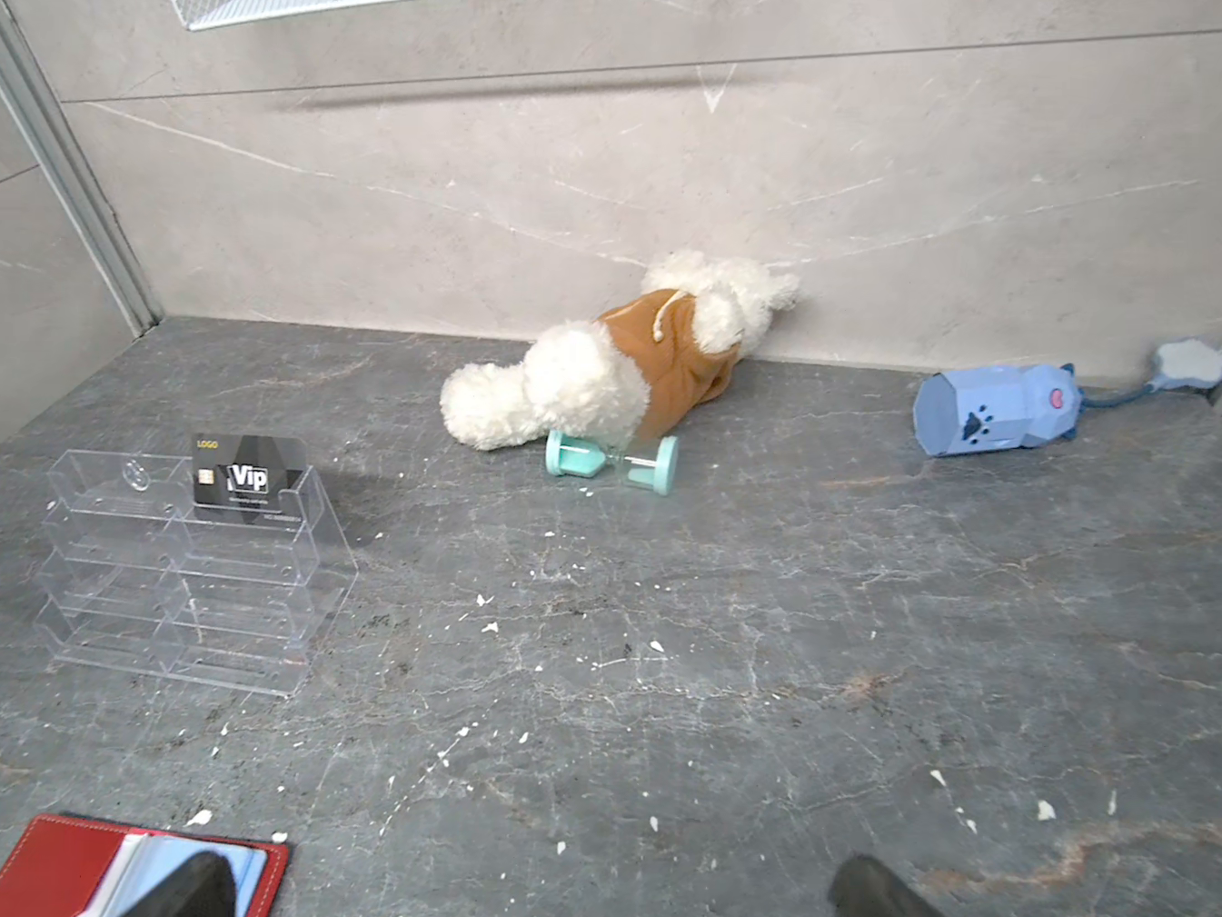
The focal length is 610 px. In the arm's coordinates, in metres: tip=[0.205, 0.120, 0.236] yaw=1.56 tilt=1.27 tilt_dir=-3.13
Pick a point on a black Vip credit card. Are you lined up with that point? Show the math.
Black Vip credit card: pixel (243, 466)
Going straight down, the gripper lands: below the image
Error right in the image ≈ -0.201 m
Error up in the image ≈ 0.289 m
Image right, in the arm's axes = (cos(yaw), sin(yaw)) = (cos(1.56), sin(1.56)) = (0.011, 1.000)
Image up, in the arm's axes = (-sin(yaw), cos(yaw)) = (-1.000, 0.011)
Move = error right × image right + error up × image up = -0.201 × (0.011, 1.000) + 0.289 × (-1.000, 0.011) = (-0.291, -0.198) m
New position = tip + move = (0.205, 0.120) + (-0.291, -0.198) = (-0.086, -0.078) m
Length of the move = √((-0.291)² + (-0.198)²) = 0.352 m
Lined up (within 0.02 m)? 0.352 ≥ 0.02, so no
